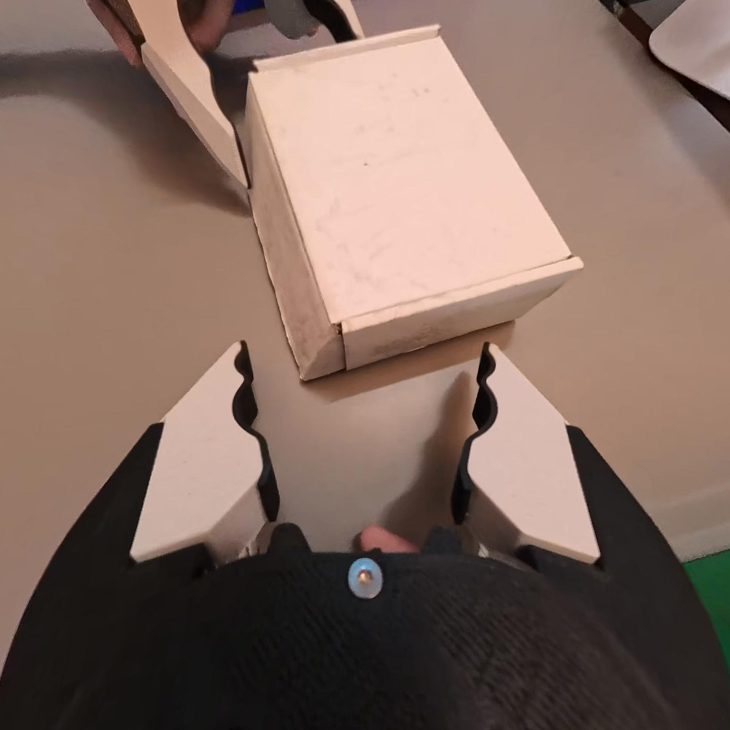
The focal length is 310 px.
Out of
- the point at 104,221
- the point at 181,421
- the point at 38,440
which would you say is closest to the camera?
the point at 181,421

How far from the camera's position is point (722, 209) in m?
0.205

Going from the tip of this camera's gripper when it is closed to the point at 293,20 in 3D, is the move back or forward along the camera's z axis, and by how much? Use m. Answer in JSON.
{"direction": "forward", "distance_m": 0.039}

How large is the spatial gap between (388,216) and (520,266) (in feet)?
0.194

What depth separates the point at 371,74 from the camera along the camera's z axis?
0.509 ft

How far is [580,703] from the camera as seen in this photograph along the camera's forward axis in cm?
3.8

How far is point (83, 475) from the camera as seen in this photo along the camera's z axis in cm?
14.6

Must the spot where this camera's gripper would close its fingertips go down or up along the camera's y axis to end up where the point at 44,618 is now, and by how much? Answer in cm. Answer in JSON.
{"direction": "down", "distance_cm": 5.4}

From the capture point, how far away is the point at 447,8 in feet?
0.850

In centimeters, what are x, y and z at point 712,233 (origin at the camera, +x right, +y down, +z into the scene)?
(22.6, -8.6, 19.9)

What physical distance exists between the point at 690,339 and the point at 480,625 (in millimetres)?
223

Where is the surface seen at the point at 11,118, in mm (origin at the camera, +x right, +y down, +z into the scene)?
(-241, -168, 209)

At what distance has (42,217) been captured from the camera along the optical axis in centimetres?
18.7

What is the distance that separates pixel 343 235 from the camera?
0.418ft

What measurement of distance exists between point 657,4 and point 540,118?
191 mm

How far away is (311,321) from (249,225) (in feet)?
0.338

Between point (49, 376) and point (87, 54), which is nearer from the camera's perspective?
point (49, 376)

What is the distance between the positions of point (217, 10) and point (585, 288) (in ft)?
0.907

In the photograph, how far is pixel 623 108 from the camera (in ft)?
0.757

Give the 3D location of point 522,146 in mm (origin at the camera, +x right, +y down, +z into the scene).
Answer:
(112, -154, 217)

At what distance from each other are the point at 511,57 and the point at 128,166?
29.7cm

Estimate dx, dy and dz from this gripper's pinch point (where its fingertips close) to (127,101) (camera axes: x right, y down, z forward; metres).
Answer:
(-0.168, -0.172, 0.064)

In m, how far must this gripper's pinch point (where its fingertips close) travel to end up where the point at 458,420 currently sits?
0.066

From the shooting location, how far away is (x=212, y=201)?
7.68 inches

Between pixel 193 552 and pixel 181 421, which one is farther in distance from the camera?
pixel 181 421

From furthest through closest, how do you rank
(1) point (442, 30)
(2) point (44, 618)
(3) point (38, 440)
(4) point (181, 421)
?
(1) point (442, 30)
(3) point (38, 440)
(4) point (181, 421)
(2) point (44, 618)

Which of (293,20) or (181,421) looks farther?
(293,20)
